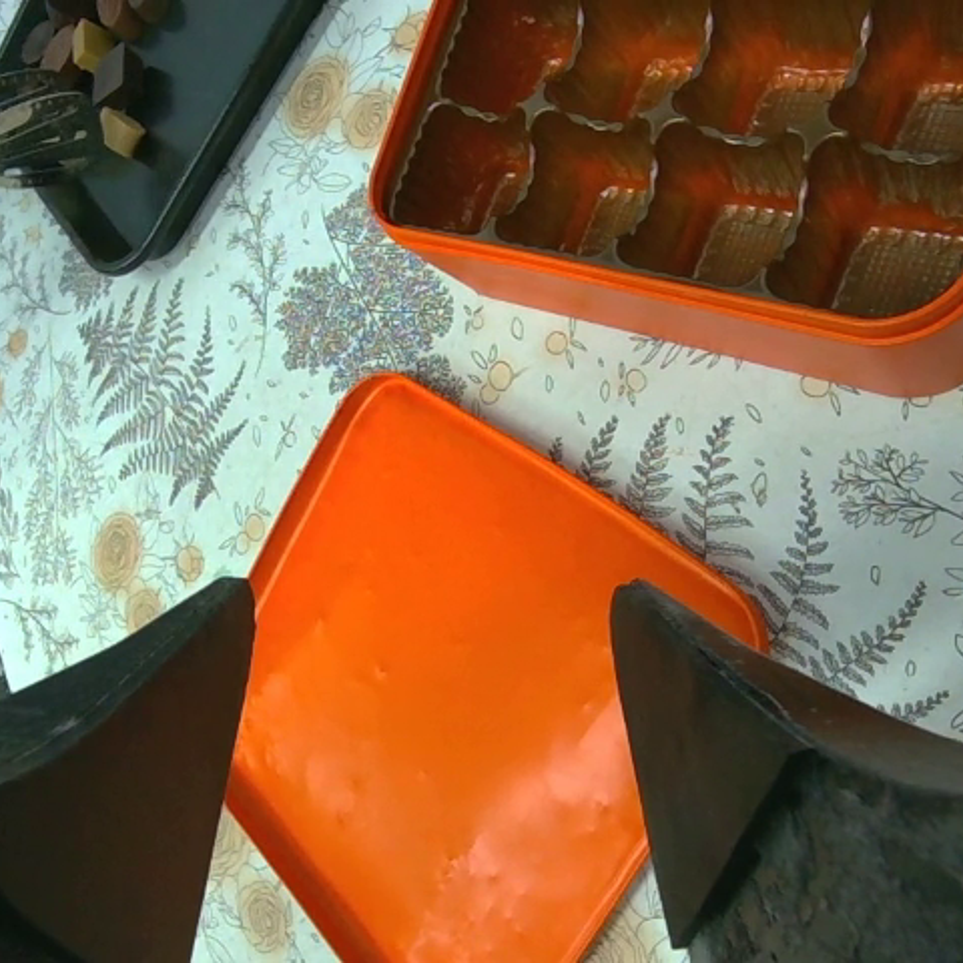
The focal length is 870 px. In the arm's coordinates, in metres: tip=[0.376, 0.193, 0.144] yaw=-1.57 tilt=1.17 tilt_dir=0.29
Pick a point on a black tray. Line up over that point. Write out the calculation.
Black tray: pixel (217, 51)
Where the gripper would land: (697, 628)
Gap right in the image ≈ -0.225 m
Gap up in the image ≈ 0.301 m
Image right, in the arm's axes = (cos(yaw), sin(yaw)) = (cos(-1.57), sin(-1.57)) = (0.001, -1.000)
Image up, in the arm's axes = (-sin(yaw), cos(yaw)) = (1.000, 0.001)
Move = gap right · image right + gap up · image up = -0.225 · (0.001, -1.000) + 0.301 · (1.000, 0.001) = (0.301, 0.225) m
Goal = tip + move = (0.376, 0.193) + (0.301, 0.225) = (0.677, 0.418) m
Length of the move = √(0.301² + 0.225²) = 0.376 m
Already lined up (within 0.02 m)? 0.376 ≥ 0.02, so no
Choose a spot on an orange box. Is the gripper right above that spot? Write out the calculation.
Orange box: pixel (949, 121)
Where the gripper would land: (697, 628)
Gap right in the image ≈ 0.083 m
Gap up in the image ≈ 0.135 m
Image right, in the arm's axes = (cos(yaw), sin(yaw)) = (cos(-1.57), sin(-1.57)) = (0.001, -1.000)
Image up, in the arm's axes = (-sin(yaw), cos(yaw)) = (1.000, 0.001)
Move = gap right · image right + gap up · image up = 0.083 · (0.001, -1.000) + 0.135 · (1.000, 0.001) = (0.135, -0.083) m
Goal = tip + move = (0.376, 0.193) + (0.135, -0.083) = (0.511, 0.110) m
Length of the move = √(0.135² + (-0.083)²) = 0.158 m
Lined up (within 0.02 m)? 0.158 ≥ 0.02, so no
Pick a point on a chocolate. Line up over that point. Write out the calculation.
Chocolate: pixel (117, 85)
Where the gripper would land: (697, 628)
Gap right in the image ≈ -0.285 m
Gap up in the image ≈ 0.298 m
Image right, in the arm's axes = (cos(yaw), sin(yaw)) = (cos(-1.57), sin(-1.57)) = (0.001, -1.000)
Image up, in the arm's axes = (-sin(yaw), cos(yaw)) = (1.000, 0.001)
Move = gap right · image right + gap up · image up = -0.285 · (0.001, -1.000) + 0.298 · (1.000, 0.001) = (0.298, 0.285) m
Goal = tip + move = (0.376, 0.193) + (0.298, 0.285) = (0.674, 0.478) m
Length of the move = √(0.298² + 0.285²) = 0.412 m
Already lined up (within 0.02 m)? 0.412 ≥ 0.02, so no
